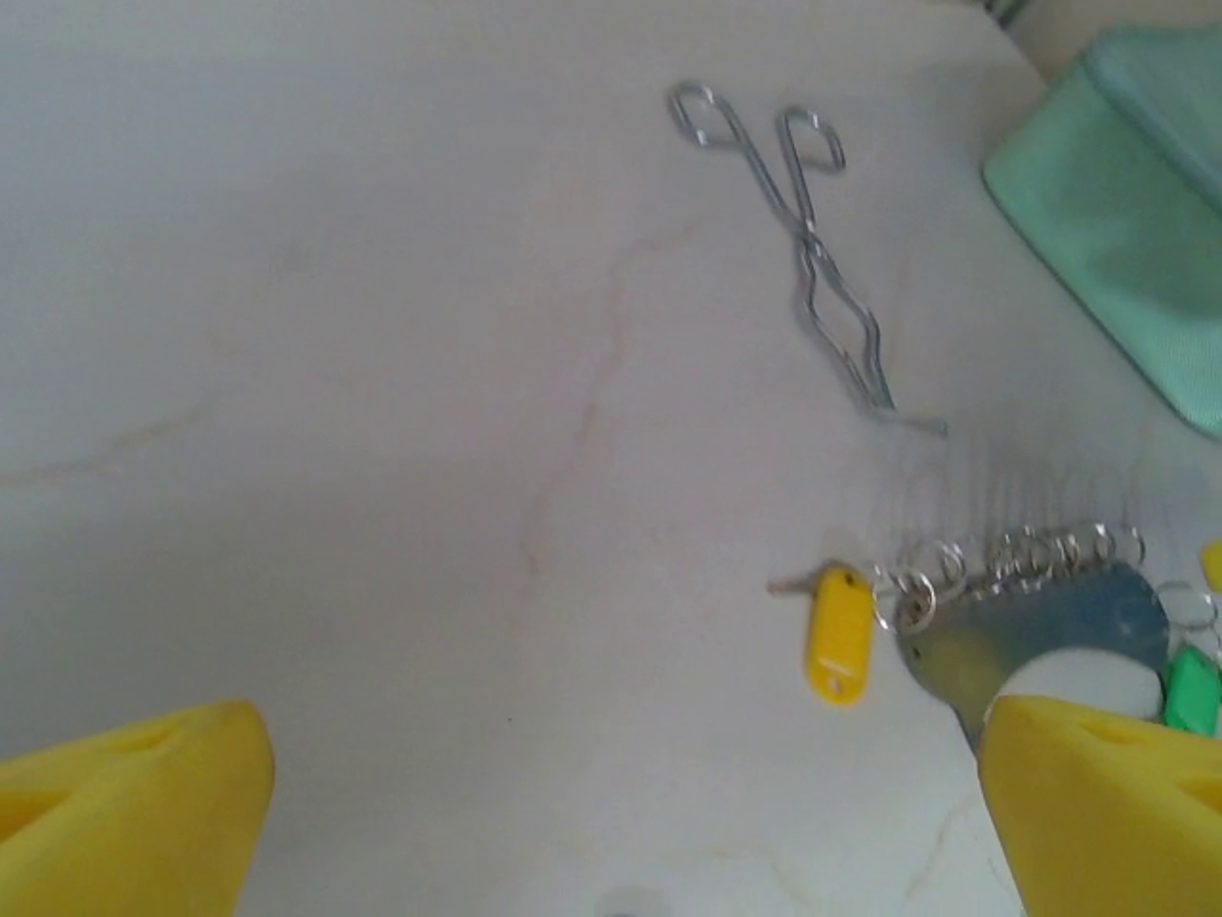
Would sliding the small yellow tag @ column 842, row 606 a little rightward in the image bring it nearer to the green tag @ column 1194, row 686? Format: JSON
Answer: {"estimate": "yes"}
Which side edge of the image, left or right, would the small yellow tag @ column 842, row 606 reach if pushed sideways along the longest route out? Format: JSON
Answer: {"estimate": "left"}
